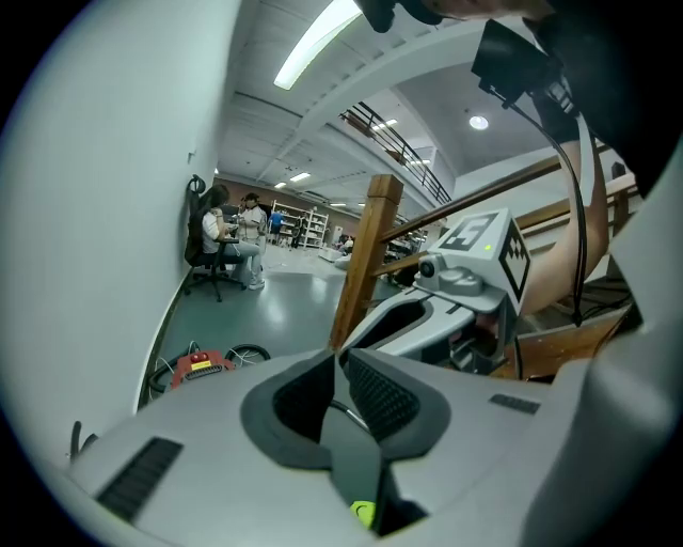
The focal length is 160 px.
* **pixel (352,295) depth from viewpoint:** 1032mm
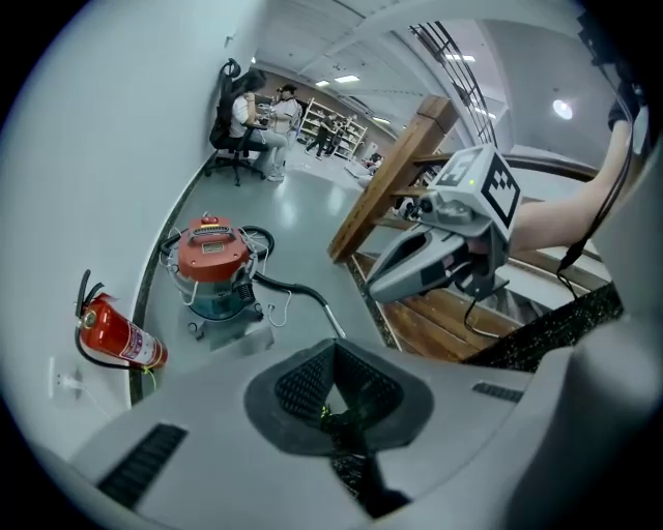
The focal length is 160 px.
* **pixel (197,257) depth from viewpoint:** 345mm
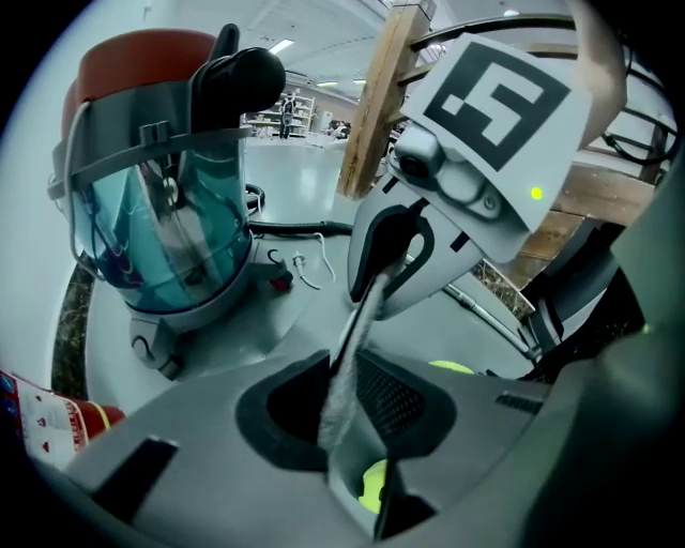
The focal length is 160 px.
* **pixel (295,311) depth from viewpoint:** 358mm
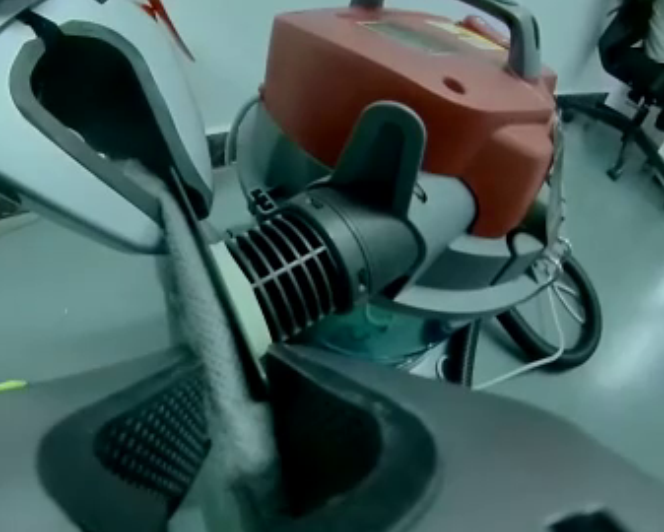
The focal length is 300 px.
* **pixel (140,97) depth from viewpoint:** 89mm
